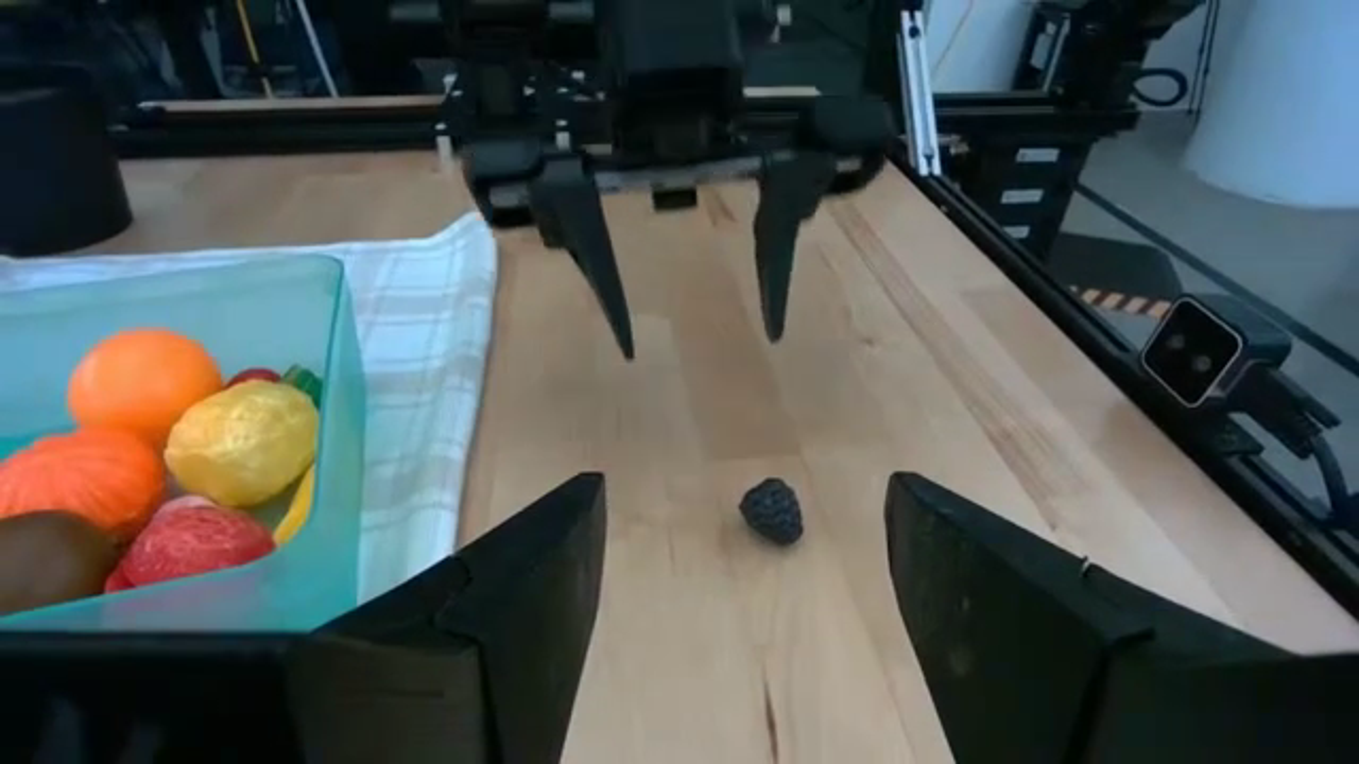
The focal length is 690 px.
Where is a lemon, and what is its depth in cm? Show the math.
Position in the image: (243, 436)
Endpoints: (219, 393), (271, 496)
Apparent size = √((271 − 219)² + (496 − 393)²) = 115 px
Actual size ≈ 4.5 cm
Depth = focal length × actual size ÷ apparent size = 690 × 4.5 ÷ 115 = 27.0 cm
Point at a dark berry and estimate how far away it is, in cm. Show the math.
Position in the image: (771, 510)
Endpoints: (756, 486), (794, 542)
Apparent size = √((794 − 756)² + (542 − 486)²) = 68 px
Actual size ≈ 2.7 cm
Depth = focal length × actual size ÷ apparent size = 690 × 2.7 ÷ 68 = 27.4 cm
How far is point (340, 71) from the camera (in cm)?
88.6
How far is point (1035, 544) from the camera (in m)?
0.079
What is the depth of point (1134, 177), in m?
2.903
